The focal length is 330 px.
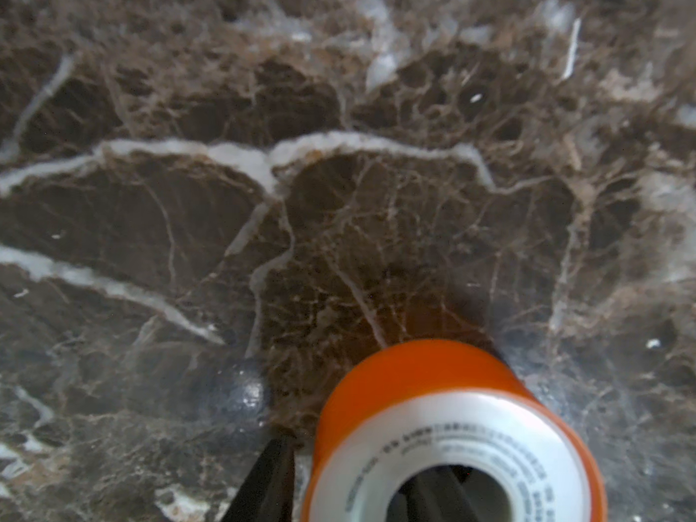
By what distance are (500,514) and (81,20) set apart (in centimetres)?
15.3

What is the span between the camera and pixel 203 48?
0.268 ft

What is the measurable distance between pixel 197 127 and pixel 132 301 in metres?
0.049

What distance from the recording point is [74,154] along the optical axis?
86mm

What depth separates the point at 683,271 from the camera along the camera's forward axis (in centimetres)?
9.3

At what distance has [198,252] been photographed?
91mm

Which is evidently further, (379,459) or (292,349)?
(292,349)

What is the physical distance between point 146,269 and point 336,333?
55 mm

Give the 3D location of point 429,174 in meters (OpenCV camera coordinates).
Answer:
(0.021, -0.021, 0.088)

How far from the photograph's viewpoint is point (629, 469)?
10.5cm

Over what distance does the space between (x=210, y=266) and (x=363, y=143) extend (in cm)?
5.2

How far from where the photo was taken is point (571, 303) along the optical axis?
9.5 centimetres

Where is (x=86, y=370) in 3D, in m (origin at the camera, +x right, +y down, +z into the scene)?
(-0.077, 0.030, 0.097)

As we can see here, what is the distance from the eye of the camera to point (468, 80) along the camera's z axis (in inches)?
3.30

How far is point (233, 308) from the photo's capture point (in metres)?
0.094

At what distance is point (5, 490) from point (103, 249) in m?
0.084

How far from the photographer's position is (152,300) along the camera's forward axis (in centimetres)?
9.3

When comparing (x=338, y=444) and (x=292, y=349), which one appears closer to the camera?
(x=338, y=444)

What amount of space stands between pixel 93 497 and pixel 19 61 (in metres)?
0.119

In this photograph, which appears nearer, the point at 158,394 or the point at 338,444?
the point at 338,444

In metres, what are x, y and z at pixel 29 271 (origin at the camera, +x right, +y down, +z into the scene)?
(-0.088, 0.003, 0.092)
